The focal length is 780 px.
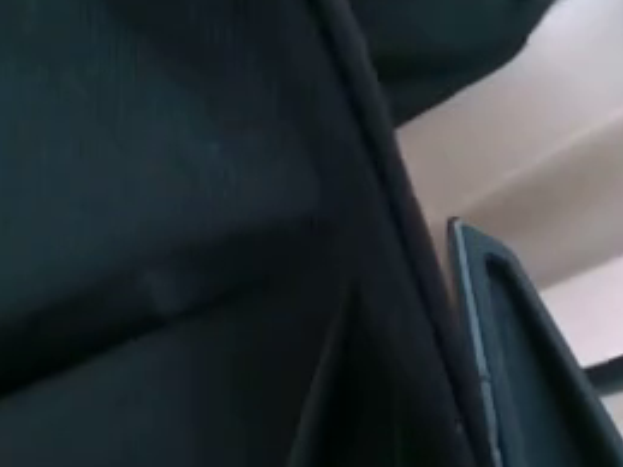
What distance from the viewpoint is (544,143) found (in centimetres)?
67.0

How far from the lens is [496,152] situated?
70.8 centimetres

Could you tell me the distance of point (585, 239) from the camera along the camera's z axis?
0.673 m

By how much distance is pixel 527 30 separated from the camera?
20.83 inches

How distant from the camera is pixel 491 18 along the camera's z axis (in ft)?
1.707

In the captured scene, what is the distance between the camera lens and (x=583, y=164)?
652 millimetres

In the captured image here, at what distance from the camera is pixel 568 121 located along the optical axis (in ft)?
2.122
